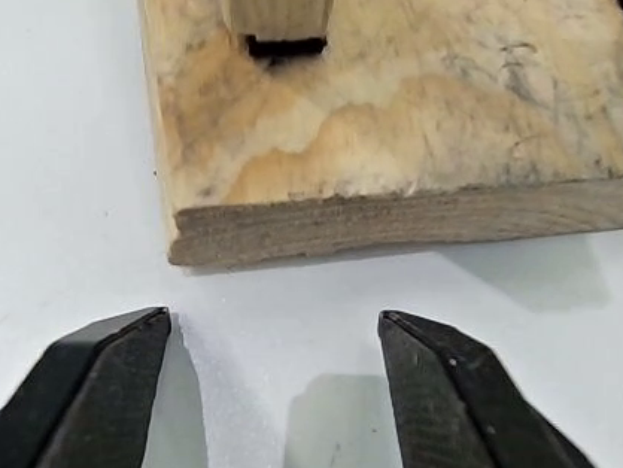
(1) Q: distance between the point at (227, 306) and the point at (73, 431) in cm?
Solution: Around 5 centimetres
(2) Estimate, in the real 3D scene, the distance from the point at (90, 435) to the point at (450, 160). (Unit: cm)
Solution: Around 9 centimetres
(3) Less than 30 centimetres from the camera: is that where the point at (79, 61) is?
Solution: Yes
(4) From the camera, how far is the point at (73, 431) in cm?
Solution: Around 6 centimetres
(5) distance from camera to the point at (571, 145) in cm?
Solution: Around 11 centimetres
